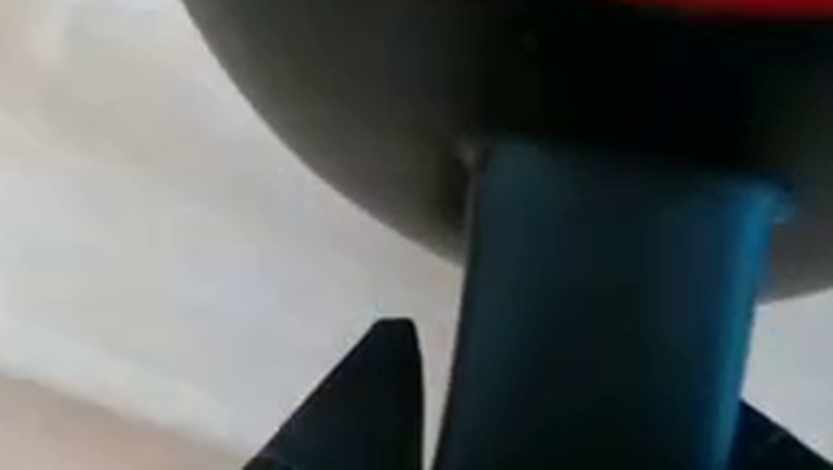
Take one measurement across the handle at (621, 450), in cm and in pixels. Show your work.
Actual span ≈ 2.0 cm
Opposite edges: (445, 420), (726, 468)
Apparent span = sqrt((726 - 445)^2 + (468 - 420)^2) = 285 px
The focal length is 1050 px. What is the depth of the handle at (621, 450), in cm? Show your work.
Distance from the camera = focal length * actual span / apparent span = 1050 * 2.0 / 285 = 7.4 cm
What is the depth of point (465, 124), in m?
0.078
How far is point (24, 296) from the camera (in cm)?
36.5
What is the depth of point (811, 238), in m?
0.083
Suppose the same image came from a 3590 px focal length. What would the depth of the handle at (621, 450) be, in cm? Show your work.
Distance from the camera = focal length * actual span / apparent span = 3590 * 2.0 / 285 = 25.2 cm
